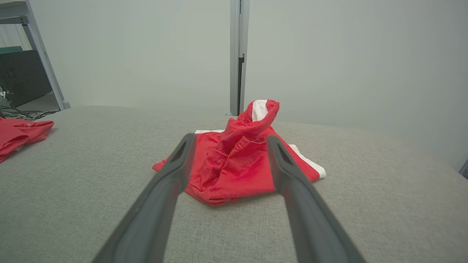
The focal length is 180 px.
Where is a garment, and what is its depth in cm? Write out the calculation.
Location: (231, 172)
Endpoints: (236, 119), (256, 194)
Size in the image = √((256 - 236)² + (194 - 119)²) = 78 px
Physical size ≈ 10.8 cm
Depth = focal length · physical size / size in the image = 180 · 10.8 / 78 = 24.9 cm
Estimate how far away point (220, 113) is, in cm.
85.1
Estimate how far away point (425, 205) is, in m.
0.239
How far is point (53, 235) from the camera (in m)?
0.201
